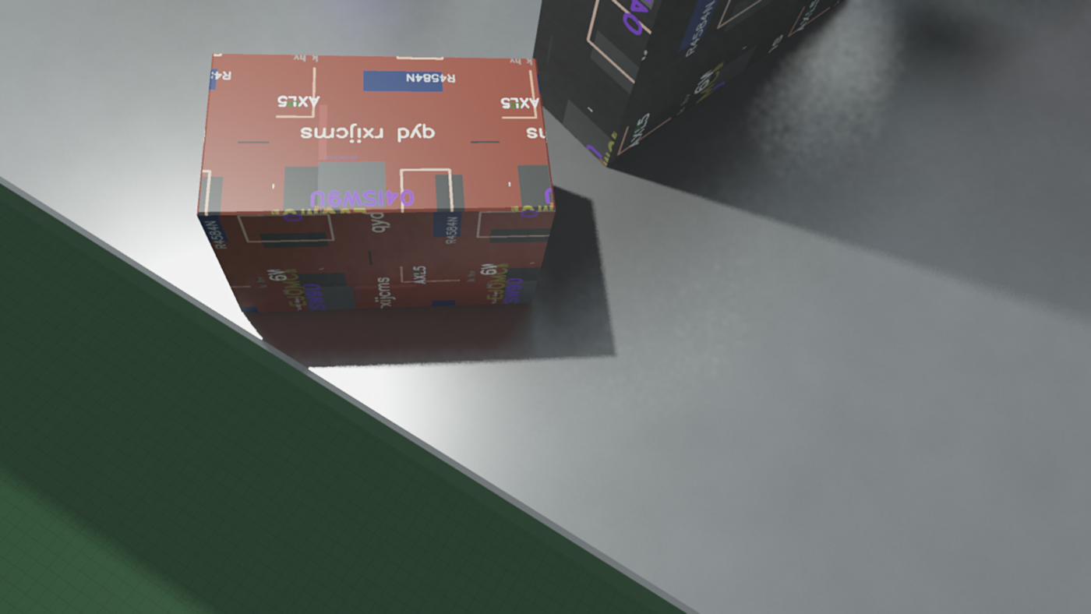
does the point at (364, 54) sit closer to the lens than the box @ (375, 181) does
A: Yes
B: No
B: No
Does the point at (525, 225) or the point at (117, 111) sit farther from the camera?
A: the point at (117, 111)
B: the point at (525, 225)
A: the point at (117, 111)
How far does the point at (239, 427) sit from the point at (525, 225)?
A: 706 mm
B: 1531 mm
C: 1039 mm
C: 1039 mm
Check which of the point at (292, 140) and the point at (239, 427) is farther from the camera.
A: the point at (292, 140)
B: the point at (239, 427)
B: the point at (239, 427)
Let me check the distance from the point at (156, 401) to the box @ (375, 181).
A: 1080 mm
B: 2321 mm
A: 1080 mm
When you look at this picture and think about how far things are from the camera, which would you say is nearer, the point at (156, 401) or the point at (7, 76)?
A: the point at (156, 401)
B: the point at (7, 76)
B: the point at (7, 76)
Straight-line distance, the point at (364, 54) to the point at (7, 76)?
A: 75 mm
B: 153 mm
B: 153 mm
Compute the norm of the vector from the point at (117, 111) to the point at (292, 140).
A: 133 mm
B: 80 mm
A: 133 mm
